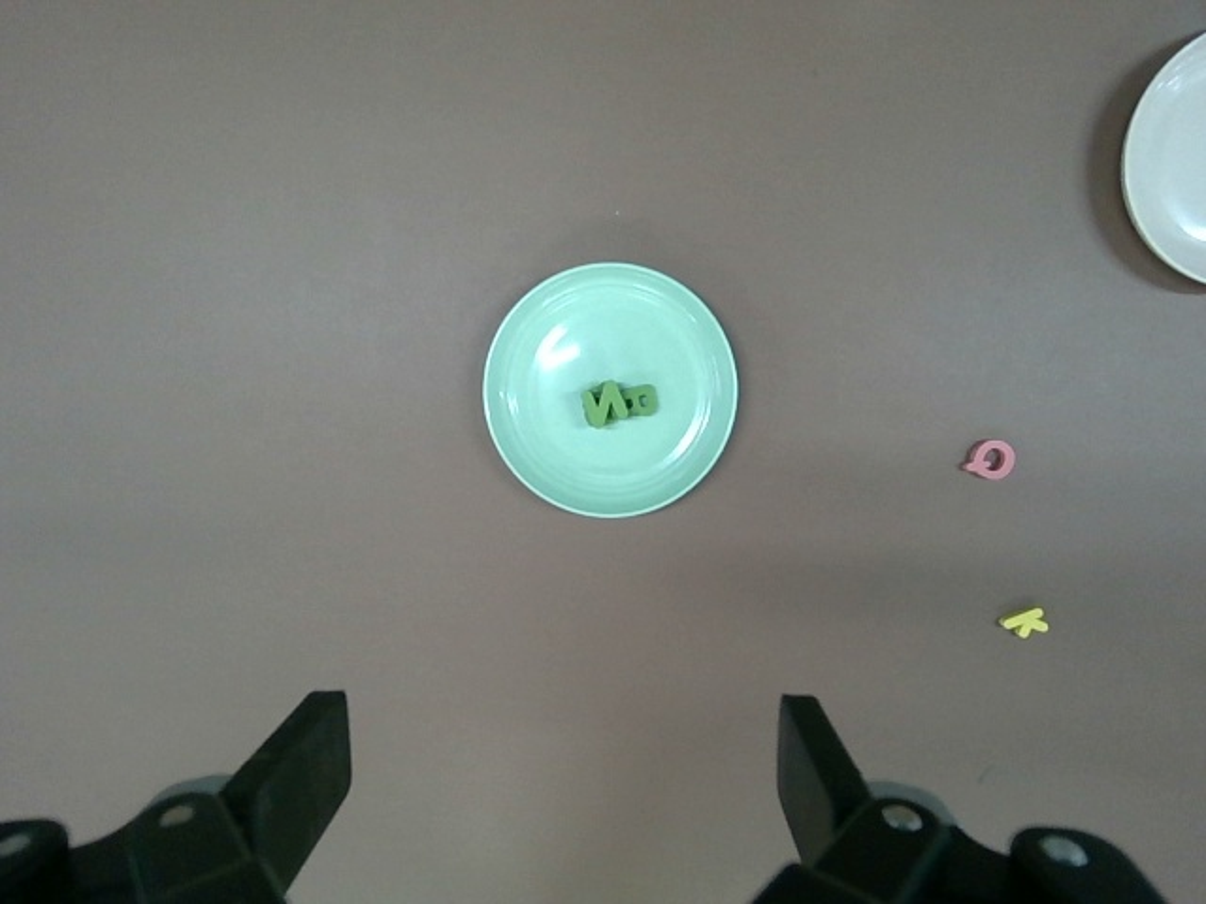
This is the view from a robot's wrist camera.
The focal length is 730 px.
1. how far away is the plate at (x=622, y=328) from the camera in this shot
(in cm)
59.1 cm.
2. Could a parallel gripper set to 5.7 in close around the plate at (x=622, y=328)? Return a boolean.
False
